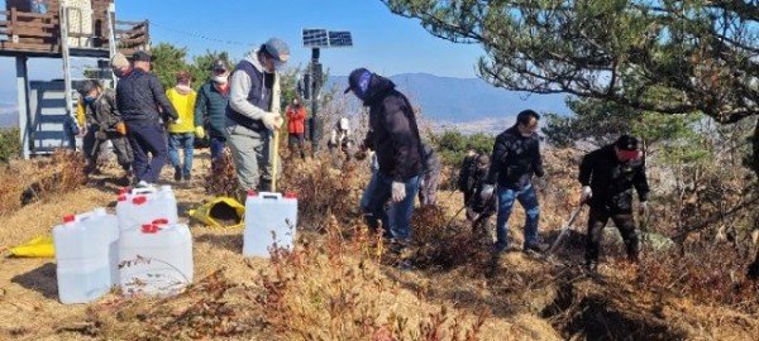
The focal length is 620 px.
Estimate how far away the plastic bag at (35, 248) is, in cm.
507.4
